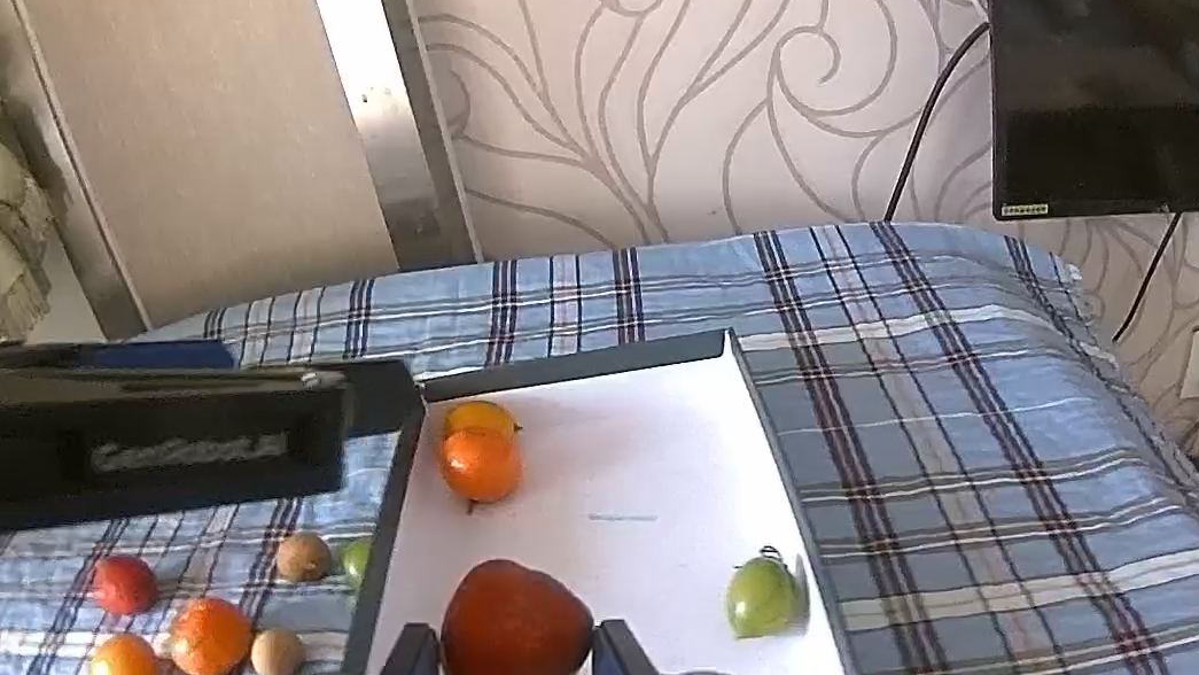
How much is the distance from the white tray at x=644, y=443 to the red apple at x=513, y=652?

0.305 m

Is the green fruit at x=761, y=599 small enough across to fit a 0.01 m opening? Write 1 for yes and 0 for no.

0

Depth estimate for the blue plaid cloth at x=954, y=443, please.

0.381 m

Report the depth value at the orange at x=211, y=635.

0.357 m

